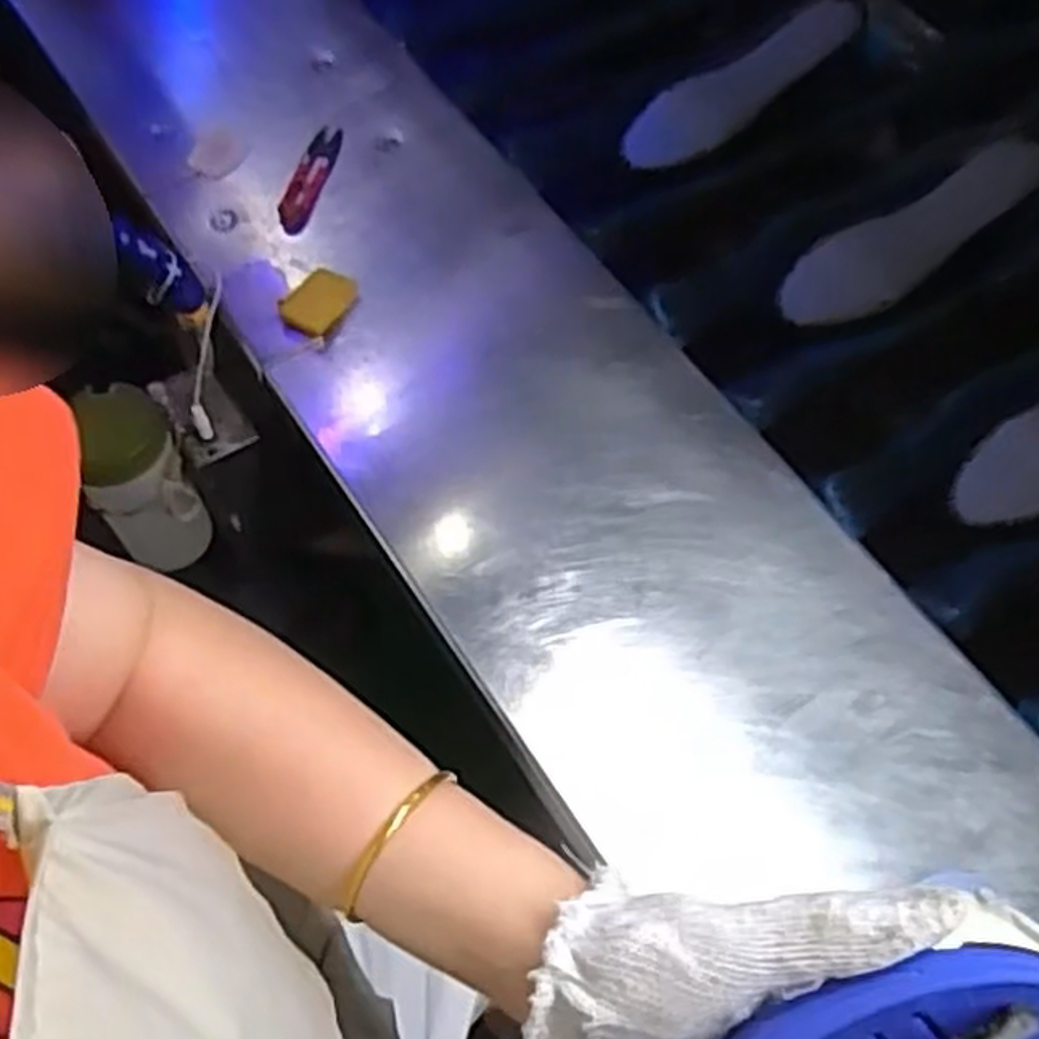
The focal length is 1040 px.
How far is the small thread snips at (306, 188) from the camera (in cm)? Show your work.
Edge pixels: (339, 127), (286, 235)
Physical span ≈ 8.7 cm
Apparent span = √((339 - 286)² + (235 - 127)²) = 120 px
Distance = focal length · physical span / apparent span = 1040 · 8.7 / 120 = 75.4 cm
